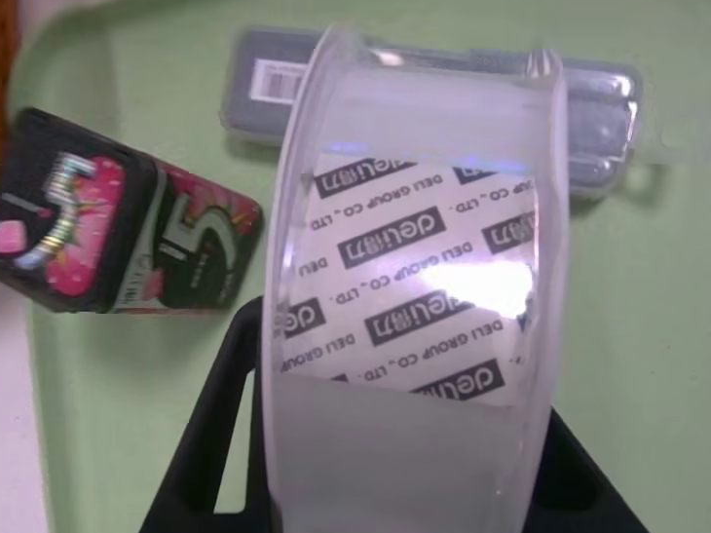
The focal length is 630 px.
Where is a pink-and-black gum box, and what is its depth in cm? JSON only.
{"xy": [119, 241], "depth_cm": 15.0}
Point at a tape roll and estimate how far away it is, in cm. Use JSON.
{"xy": [411, 376], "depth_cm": 7.7}
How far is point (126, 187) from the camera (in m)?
0.148
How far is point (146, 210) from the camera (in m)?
0.154
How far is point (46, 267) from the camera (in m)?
0.154
